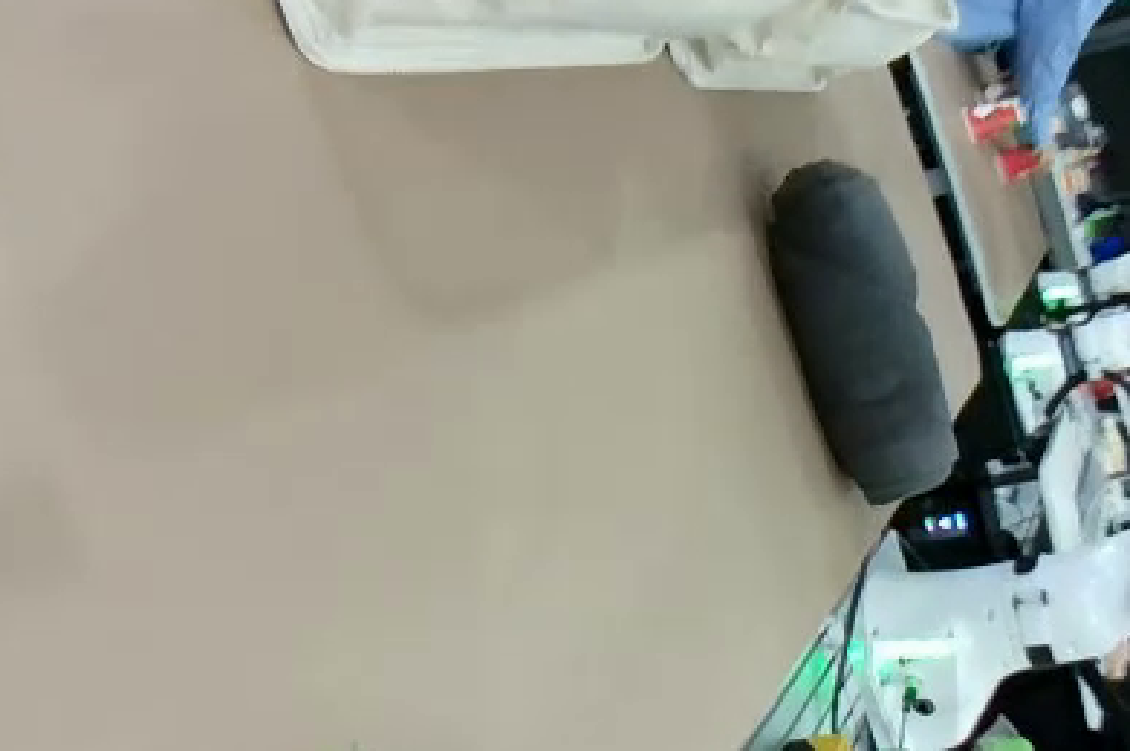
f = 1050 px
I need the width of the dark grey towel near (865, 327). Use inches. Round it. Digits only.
3
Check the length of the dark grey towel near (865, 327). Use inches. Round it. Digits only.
8
